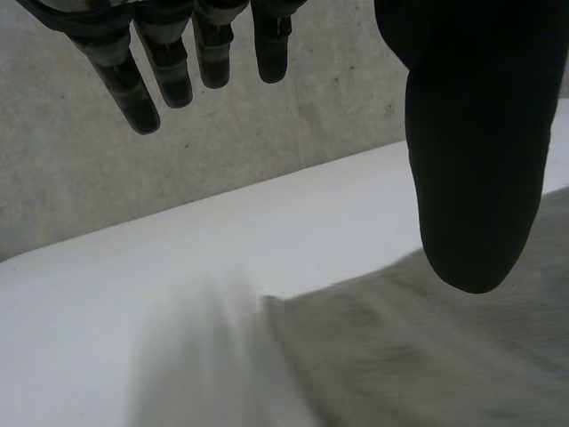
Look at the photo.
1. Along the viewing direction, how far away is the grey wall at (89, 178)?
Depth: 0.580 meters.
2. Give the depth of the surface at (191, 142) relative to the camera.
I'd say 0.618 meters.
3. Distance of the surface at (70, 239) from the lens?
Its depth is about 0.591 meters.
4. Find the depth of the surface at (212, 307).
The surface at (212, 307) sits about 0.355 meters away.
